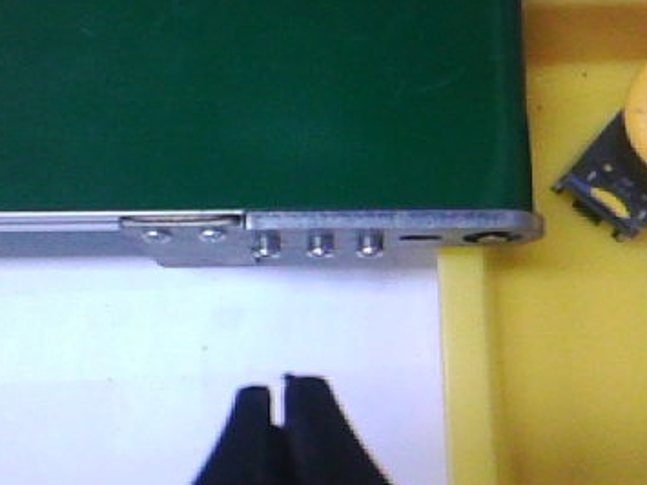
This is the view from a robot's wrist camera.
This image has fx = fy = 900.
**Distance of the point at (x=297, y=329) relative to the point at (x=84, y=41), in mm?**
roughly 118 millimeters

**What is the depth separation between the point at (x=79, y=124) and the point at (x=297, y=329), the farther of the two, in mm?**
roughly 63 millimeters

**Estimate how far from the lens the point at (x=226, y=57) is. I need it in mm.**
roughly 244 millimeters

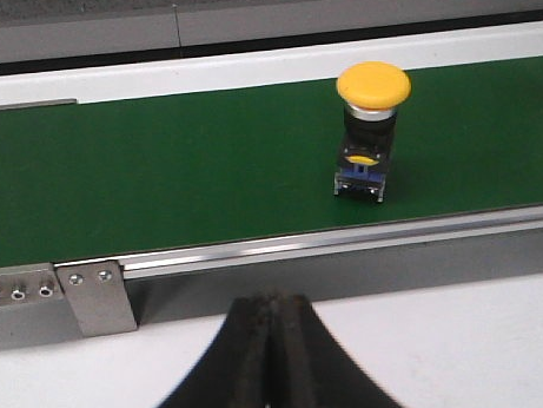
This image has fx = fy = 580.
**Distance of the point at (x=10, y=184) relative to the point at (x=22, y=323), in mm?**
roughly 90 millimeters

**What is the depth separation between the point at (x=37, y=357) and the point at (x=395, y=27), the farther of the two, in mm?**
roughly 254 millimeters

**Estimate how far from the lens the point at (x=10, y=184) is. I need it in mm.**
roughly 363 millimeters

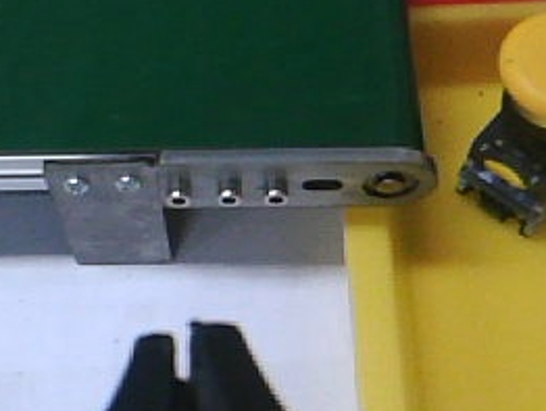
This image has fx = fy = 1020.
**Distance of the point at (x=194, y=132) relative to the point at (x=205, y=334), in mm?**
roughly 188 millimeters

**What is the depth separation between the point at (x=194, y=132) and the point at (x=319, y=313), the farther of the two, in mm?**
roughly 52 millimeters

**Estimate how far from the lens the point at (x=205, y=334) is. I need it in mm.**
roughly 114 millimeters

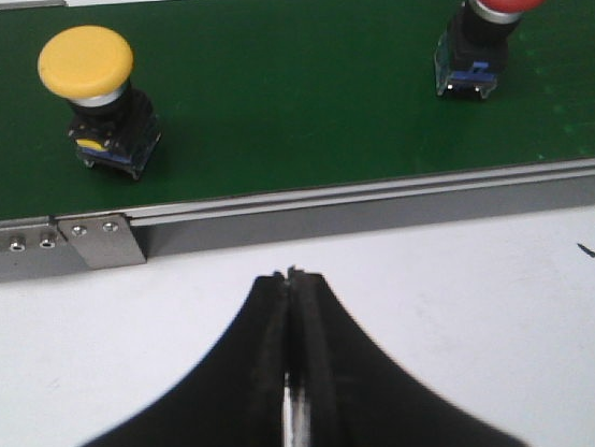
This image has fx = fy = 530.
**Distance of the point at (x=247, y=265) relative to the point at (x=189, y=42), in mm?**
roughly 144 millimeters

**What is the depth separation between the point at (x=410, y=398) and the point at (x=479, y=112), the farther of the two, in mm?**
roughly 237 millimeters

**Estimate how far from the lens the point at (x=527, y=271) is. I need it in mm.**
roughly 346 millimeters

